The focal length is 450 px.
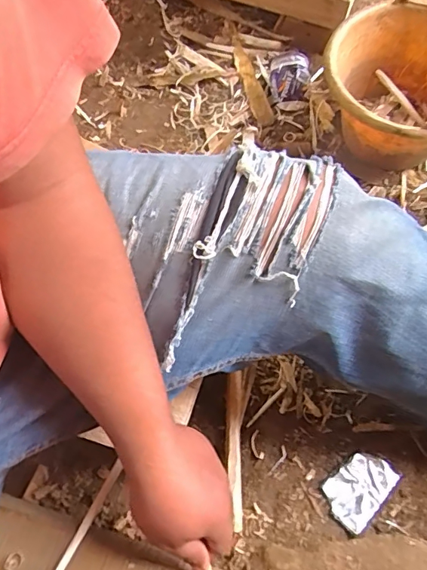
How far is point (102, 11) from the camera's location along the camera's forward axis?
0.840 ft

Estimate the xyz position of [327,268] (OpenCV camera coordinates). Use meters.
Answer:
(0.097, -0.015, 0.379)

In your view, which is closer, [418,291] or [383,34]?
[418,291]

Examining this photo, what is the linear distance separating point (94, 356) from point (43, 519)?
245mm

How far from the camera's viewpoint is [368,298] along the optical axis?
0.393 m

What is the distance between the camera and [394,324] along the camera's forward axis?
0.405 metres

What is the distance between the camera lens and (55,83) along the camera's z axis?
24.9cm

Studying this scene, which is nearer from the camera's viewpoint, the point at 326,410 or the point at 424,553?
the point at 424,553

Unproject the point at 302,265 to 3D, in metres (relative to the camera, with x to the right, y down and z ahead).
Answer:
(0.075, -0.017, 0.374)

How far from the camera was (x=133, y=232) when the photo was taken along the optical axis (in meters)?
0.373

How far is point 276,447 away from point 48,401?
0.315m

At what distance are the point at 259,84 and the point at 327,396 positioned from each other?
21.97 inches

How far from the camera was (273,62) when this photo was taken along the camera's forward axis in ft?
2.592

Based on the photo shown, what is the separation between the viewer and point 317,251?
0.372 metres

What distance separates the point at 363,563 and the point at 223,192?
40.0 centimetres

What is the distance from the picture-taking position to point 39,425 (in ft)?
1.275

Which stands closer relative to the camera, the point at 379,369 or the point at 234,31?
the point at 379,369

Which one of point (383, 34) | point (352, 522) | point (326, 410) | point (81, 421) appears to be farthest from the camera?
point (383, 34)

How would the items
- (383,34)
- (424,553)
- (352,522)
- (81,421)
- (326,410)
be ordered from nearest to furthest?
1. (81,421)
2. (424,553)
3. (352,522)
4. (326,410)
5. (383,34)

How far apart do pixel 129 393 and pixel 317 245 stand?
0.622 feet

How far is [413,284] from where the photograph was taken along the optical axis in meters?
0.401

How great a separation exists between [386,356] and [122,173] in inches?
11.57

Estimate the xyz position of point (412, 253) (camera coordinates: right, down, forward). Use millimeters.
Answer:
(186, -30, 410)
